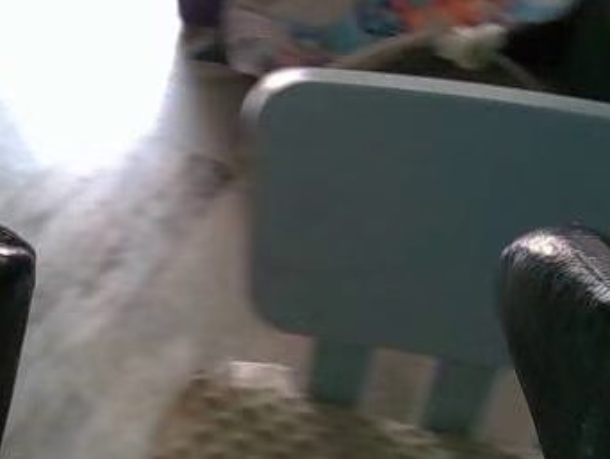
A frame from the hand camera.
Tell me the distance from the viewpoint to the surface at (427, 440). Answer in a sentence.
I'd say 55.4 centimetres.

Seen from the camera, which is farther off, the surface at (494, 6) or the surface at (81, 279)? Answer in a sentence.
That's the surface at (494, 6).

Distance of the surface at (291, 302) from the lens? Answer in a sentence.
It's roughly 52.1 centimetres from the lens.

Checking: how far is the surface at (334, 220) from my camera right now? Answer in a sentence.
The surface at (334, 220) sits about 48.8 centimetres away.

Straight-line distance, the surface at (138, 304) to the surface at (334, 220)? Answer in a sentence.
That's roughly 72.4 centimetres.

